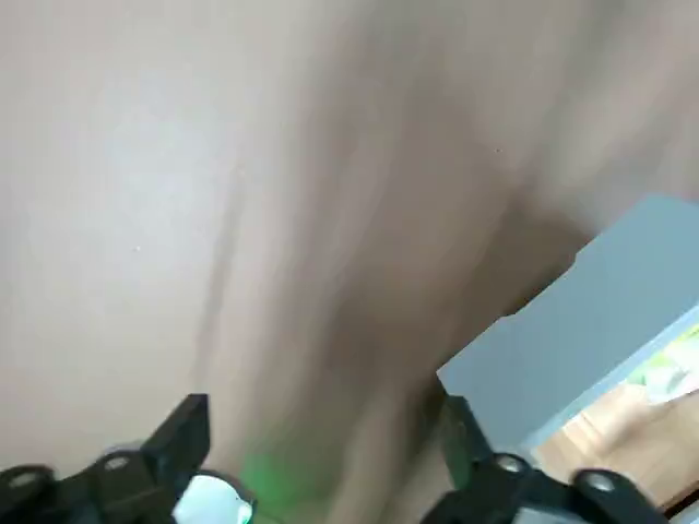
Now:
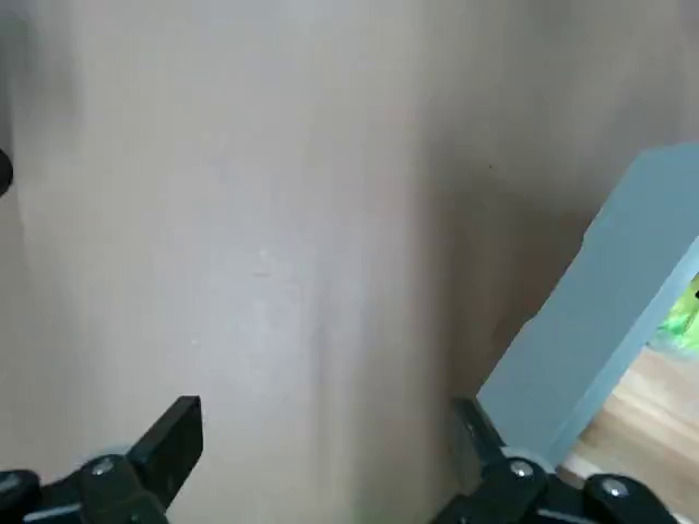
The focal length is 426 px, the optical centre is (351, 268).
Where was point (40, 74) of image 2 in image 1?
out of view
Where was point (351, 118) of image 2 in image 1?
[383, 53]
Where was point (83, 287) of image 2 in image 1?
[2, 152]
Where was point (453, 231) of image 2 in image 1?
[443, 205]
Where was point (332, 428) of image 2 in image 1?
[270, 364]
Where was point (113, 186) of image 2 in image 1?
[68, 33]
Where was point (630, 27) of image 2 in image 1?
[662, 59]
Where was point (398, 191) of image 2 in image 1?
[405, 149]
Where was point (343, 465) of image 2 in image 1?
[271, 399]
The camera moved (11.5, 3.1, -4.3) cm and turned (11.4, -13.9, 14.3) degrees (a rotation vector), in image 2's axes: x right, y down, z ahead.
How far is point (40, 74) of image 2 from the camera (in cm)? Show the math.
In image 1: out of view, so can't triangulate
Depth by eye ≈ 58.6 cm
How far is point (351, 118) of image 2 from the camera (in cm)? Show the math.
In image 1: (383, 53)
Lens distortion: small
With the camera's turn undone = (383, 53) rotated by (-11.4, 13.9, -14.3) degrees = (441, 132)
Shift in x = 441 - 351 = 90 px
Pixels from centre = 441 - 351 = 90 px
Depth = (focal length · move right - pixels from centre · move ahead) / shift = (426 · 11.5 - 90 · (-4.3)) / 90 = (4899 - (-387)) / 90 = 5286 / 90 = 58.7 cm
